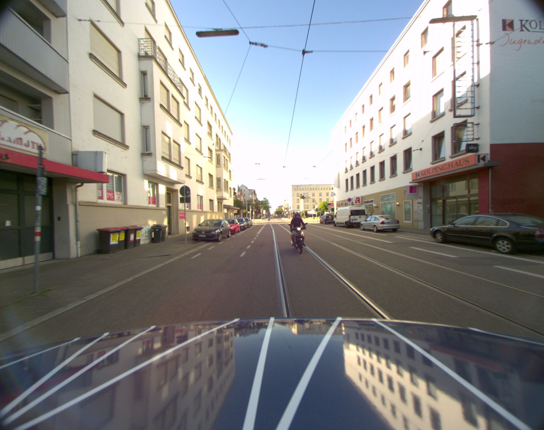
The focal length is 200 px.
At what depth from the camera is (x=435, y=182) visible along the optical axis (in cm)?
1544

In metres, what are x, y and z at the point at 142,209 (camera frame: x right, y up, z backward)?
(-7.48, 0.29, -11.47)

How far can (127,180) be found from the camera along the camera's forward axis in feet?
34.4

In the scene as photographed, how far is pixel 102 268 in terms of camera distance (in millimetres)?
6627

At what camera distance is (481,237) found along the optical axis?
7.96m

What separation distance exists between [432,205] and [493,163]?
17.2 feet

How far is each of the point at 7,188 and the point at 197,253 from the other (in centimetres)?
624

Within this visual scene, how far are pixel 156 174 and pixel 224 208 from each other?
19321 millimetres

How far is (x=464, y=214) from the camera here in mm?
16052

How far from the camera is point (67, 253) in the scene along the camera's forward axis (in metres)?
7.29

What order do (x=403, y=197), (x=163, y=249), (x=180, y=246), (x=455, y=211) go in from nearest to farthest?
(x=163, y=249), (x=180, y=246), (x=455, y=211), (x=403, y=197)

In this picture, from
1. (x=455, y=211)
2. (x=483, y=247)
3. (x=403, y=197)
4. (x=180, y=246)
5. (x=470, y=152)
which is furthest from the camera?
(x=403, y=197)

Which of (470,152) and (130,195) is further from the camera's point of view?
(470,152)

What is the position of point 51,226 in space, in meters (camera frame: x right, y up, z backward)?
(-8.00, -0.42, -7.20)

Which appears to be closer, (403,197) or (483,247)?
(483,247)

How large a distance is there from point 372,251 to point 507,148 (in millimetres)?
10556

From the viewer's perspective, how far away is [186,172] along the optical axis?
18.1 metres

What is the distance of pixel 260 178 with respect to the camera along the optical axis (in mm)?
38979

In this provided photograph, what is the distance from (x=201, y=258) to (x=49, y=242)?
5306mm

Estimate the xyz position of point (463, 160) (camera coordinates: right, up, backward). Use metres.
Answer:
(11.63, 3.30, -12.07)

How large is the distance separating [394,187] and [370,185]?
5.17m

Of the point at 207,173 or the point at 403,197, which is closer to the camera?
the point at 403,197

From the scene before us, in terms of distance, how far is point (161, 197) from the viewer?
44.6 ft
